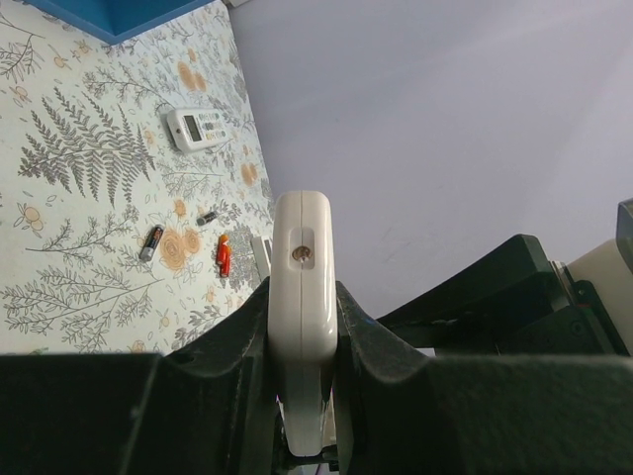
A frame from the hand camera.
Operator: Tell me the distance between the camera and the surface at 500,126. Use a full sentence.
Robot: The surface at 500,126 sits 70.5 centimeters from the camera.
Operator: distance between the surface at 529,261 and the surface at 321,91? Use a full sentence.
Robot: distance from the surface at 529,261 to the surface at 321,91 is roughly 69.3 centimeters
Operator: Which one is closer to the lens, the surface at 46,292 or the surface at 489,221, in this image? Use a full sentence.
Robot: The surface at 46,292 and the surface at 489,221 differ in depth, and the closer of them is the surface at 46,292.
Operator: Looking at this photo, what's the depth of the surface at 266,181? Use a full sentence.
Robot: The surface at 266,181 is at a depth of 74.9 centimeters.
